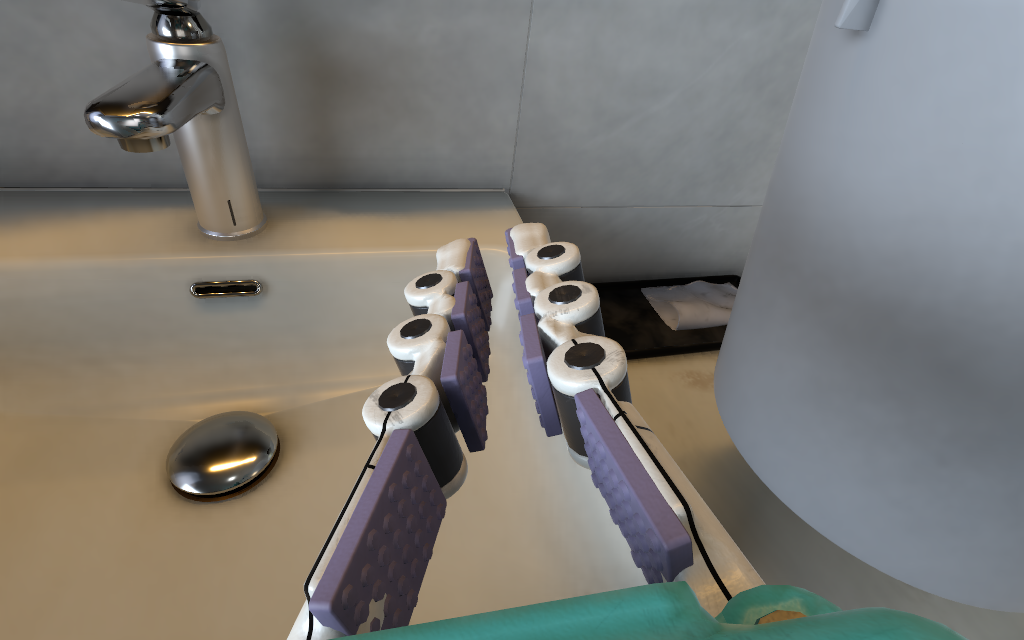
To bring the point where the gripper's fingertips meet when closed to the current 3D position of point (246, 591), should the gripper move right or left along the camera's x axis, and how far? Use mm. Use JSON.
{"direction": "left", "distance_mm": 142}

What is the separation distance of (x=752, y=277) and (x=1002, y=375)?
11.3 cm

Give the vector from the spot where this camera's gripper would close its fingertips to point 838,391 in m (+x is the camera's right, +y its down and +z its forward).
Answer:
(0.140, 0.039, 0.058)

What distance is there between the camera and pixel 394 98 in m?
0.425

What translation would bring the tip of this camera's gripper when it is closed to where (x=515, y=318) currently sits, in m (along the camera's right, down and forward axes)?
(0.007, 0.008, 0.265)

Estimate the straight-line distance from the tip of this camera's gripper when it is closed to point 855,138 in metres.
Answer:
0.139

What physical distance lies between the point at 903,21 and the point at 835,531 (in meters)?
0.215

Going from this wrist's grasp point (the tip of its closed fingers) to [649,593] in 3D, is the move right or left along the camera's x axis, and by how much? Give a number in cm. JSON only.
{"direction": "right", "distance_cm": 1.7}

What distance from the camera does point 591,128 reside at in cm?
48.5

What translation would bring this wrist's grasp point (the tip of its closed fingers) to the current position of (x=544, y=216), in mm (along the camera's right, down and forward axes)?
(39, -102, 387)

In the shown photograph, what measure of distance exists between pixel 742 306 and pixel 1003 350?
0.122 m

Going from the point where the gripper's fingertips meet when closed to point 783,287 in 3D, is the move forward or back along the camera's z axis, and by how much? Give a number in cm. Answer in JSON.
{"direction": "forward", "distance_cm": 7.6}

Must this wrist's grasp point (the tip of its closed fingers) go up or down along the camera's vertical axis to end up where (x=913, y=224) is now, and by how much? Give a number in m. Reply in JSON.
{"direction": "up", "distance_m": 0.022}

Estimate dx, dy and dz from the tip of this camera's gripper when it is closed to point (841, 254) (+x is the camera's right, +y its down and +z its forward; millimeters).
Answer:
(130, -16, 40)

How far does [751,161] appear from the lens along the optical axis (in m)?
0.556

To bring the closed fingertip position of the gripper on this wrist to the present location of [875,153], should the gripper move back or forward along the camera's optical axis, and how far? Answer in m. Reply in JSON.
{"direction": "forward", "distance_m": 0.019}

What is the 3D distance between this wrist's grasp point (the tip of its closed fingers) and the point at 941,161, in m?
0.139

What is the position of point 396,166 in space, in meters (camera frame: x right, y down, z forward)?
(-0.108, -0.143, 0.463)

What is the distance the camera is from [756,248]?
25.7cm

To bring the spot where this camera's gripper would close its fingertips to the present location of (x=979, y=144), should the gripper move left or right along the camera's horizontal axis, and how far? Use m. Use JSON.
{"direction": "right", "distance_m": 0.136}
